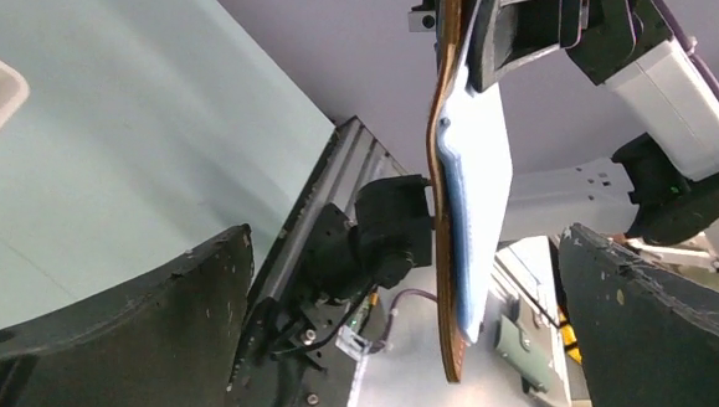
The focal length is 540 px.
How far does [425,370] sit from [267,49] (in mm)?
487

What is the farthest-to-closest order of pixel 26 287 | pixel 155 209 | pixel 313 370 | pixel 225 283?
1. pixel 313 370
2. pixel 155 209
3. pixel 26 287
4. pixel 225 283

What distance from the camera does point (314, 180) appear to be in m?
0.662

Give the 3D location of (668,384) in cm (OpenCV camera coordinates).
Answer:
(4.9, 2.9, 8.1)

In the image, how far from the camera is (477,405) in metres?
0.683

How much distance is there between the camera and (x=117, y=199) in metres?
0.444

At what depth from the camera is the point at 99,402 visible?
8.0cm

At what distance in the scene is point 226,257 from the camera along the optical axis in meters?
0.128

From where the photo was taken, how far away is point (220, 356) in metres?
0.126

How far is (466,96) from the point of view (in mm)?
154

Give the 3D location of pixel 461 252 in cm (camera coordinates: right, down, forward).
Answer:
(2.9, 1.4, 15.0)

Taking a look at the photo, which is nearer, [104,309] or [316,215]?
[104,309]

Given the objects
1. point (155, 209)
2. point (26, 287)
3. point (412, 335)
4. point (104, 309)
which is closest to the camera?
point (104, 309)

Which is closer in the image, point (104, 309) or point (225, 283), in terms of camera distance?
point (104, 309)

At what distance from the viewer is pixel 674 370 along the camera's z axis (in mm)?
79

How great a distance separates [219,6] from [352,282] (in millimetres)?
400

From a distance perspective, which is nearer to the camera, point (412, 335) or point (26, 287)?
point (26, 287)

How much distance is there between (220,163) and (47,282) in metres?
0.210

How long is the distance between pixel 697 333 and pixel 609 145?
0.756 metres

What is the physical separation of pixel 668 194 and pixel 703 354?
44.7cm

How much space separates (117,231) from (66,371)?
0.388m

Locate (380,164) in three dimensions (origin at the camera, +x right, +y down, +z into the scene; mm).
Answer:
(33, -59, 799)

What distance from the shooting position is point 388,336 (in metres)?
0.613
